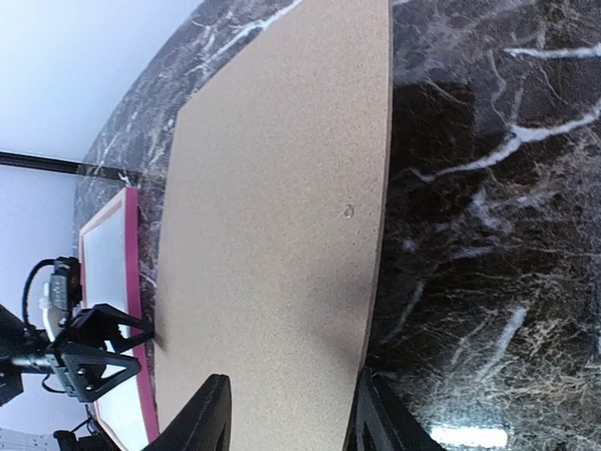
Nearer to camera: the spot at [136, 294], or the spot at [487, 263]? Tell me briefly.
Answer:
Should be the spot at [487, 263].
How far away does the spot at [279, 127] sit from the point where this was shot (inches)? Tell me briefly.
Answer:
The camera is 6.3 in from the spot at [279, 127].
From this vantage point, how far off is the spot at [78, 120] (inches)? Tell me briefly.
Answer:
Somewhere near 24.3 in.
